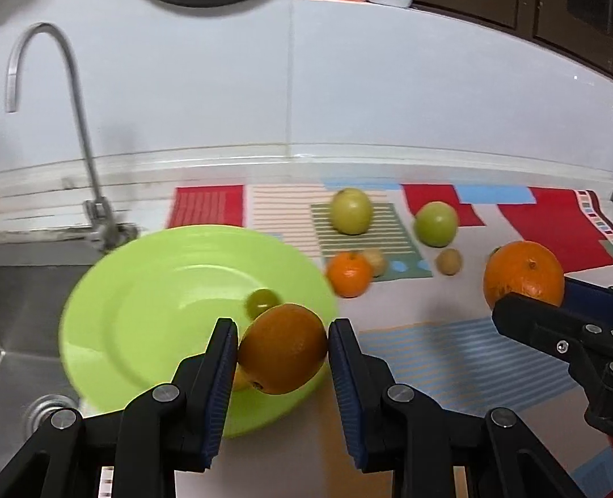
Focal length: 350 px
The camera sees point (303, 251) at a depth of 0.352 m.
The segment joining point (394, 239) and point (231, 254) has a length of 0.178 m.
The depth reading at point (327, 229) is 0.382 m.
